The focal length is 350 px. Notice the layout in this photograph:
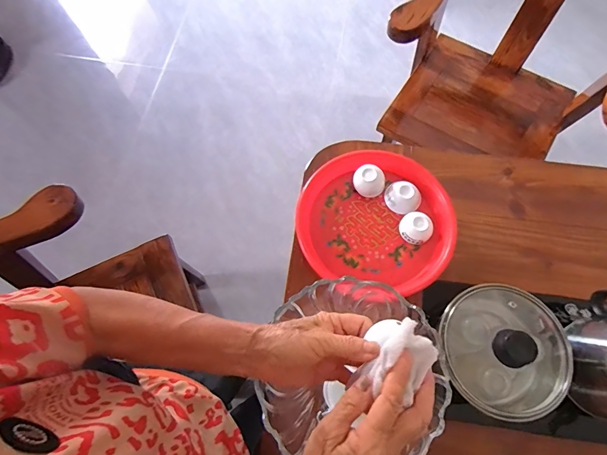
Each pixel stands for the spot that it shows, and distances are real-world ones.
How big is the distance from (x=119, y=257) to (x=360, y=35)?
1.55 m

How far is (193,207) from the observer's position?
1392 millimetres

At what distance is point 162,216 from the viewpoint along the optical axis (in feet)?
4.51

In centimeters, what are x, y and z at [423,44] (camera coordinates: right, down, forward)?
(38.1, -58.2, 112.4)

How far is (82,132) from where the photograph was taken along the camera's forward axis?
1568mm

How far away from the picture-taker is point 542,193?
2.043 ft

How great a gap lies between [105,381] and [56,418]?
2.84 inches

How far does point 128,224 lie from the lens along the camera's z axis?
1.35 m

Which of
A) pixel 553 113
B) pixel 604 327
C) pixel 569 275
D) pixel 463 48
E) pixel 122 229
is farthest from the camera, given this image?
pixel 122 229

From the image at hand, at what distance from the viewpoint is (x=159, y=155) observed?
4.988 ft

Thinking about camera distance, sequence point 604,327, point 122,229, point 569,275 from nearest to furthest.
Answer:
point 604,327 → point 569,275 → point 122,229

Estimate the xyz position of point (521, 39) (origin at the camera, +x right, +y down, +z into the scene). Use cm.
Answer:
(65.4, -56.5, 106.1)

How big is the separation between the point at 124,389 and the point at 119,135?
151.5cm

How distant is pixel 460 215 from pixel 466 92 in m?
0.70

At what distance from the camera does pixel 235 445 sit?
1.396ft

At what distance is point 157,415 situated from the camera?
0.34 meters

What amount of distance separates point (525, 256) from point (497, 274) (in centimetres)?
6.0

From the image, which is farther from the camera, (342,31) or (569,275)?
(342,31)

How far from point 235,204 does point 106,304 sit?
42.38 inches

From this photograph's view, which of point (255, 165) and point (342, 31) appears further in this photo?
point (342, 31)

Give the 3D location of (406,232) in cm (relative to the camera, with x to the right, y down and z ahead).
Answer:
(17.0, 0.8, 58.3)

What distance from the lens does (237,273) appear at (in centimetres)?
135.0
